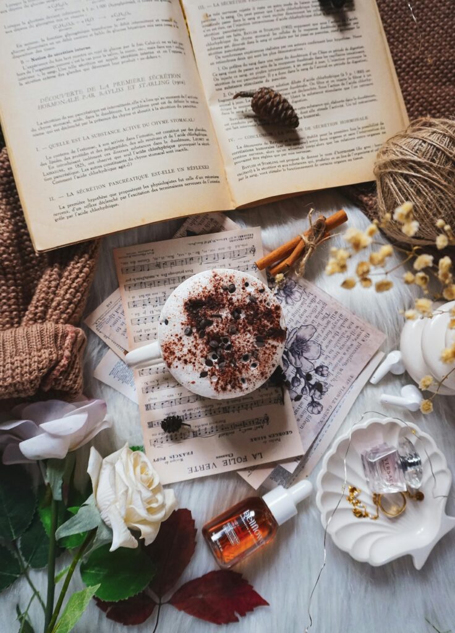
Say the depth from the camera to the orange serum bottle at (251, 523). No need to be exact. 21 in
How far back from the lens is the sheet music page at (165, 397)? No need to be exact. 21 in
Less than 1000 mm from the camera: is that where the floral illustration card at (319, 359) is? yes
